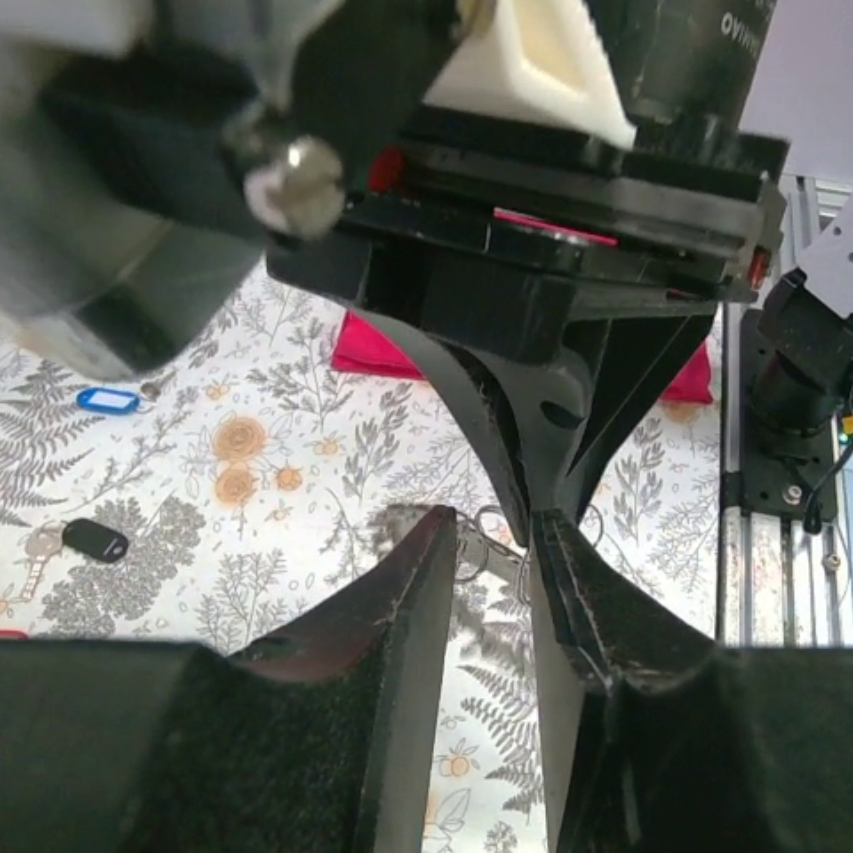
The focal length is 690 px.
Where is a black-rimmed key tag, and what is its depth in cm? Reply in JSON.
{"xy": [100, 542], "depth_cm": 47.6}
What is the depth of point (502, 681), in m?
0.44
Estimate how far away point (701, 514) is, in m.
0.51
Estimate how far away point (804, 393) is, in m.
0.50
